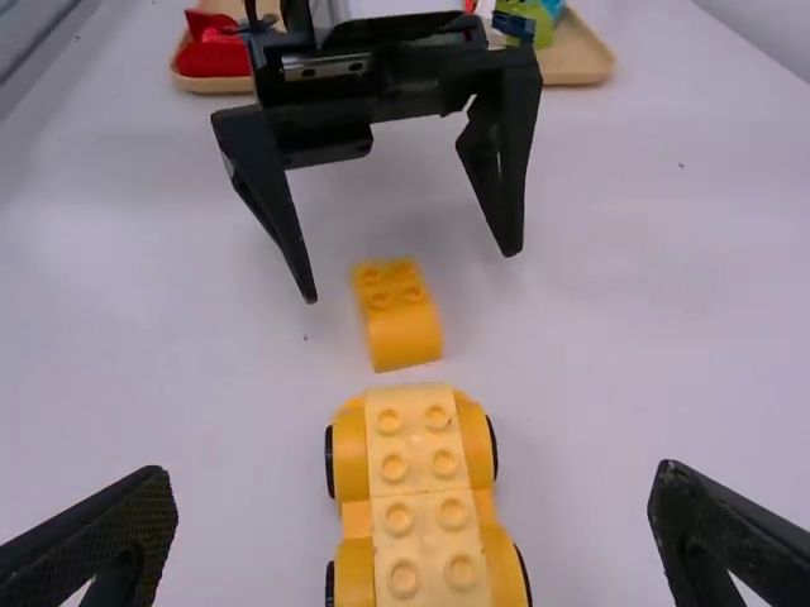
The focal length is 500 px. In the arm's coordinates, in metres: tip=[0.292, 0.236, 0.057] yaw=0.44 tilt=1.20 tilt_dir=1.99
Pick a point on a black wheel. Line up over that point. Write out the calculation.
Black wheel: pixel (327, 441)
Spot straight below the gripper: (402, 571)
Offset right in the image ~ -0.026 m
Offset up in the image ~ 0.045 m
Image right, in the arm's axes = (cos(yaw), sin(yaw)) = (cos(0.44), sin(0.44)) = (0.905, 0.426)
Image up, in the arm's axes = (-sin(yaw), cos(yaw)) = (-0.426, 0.905)
Move = offset right * image right + offset up * image up = -0.026 * (0.905, 0.426) + 0.045 * (-0.426, 0.905) = (-0.043, 0.030) m
Goal = tip + move = (0.292, 0.236) + (-0.043, 0.030) = (0.249, 0.266) m
Length of the move = sqrt((-0.043)**2 + 0.030**2) = 0.052 m
Lined up already (within 0.02 m)? 0.052 >= 0.02, so no
